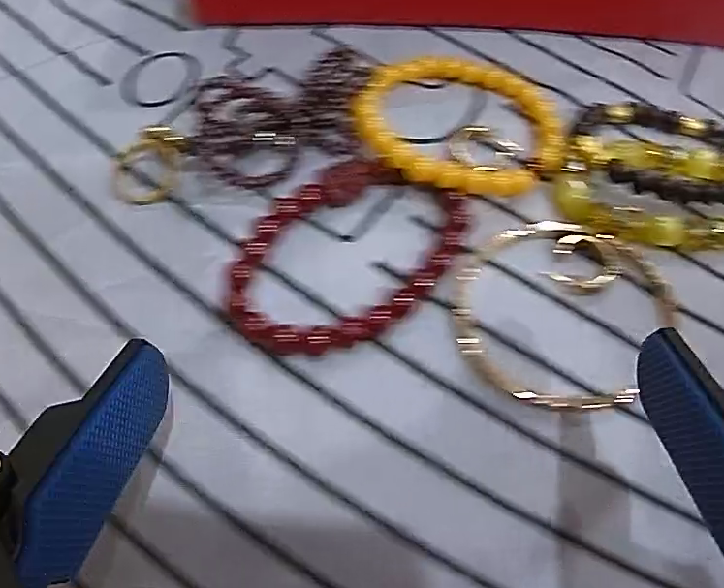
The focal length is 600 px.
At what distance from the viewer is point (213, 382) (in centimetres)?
14.0

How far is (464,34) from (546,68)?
0.109 feet

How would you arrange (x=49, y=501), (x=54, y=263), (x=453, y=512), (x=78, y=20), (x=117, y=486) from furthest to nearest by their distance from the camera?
(x=78, y=20) > (x=54, y=263) > (x=453, y=512) > (x=117, y=486) > (x=49, y=501)

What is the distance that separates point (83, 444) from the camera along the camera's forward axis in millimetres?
87

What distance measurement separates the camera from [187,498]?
12.6 cm

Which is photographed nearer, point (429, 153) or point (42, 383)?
point (42, 383)

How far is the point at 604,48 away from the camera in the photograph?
203mm

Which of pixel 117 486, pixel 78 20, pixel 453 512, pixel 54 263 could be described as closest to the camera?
pixel 117 486

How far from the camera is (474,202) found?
0.551ft

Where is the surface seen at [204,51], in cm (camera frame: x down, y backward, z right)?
(-8.4, -19.4, -5.7)

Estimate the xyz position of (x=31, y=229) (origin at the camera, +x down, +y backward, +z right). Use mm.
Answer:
(-15, -156, -97)

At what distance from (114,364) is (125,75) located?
0.125m

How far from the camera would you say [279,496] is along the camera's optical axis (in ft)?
0.420

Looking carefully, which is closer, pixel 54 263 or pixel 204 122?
pixel 54 263

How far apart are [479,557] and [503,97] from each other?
14.3 cm

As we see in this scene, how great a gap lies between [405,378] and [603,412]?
0.050 metres

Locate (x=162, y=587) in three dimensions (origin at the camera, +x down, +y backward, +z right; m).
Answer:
(0.067, -0.115, -0.043)

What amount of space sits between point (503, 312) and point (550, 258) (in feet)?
0.075

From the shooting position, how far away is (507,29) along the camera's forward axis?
204mm

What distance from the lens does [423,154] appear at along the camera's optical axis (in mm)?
175

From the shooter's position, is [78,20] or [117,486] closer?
[117,486]

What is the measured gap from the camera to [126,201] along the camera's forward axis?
163 millimetres

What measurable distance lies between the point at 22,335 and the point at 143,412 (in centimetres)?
5.6
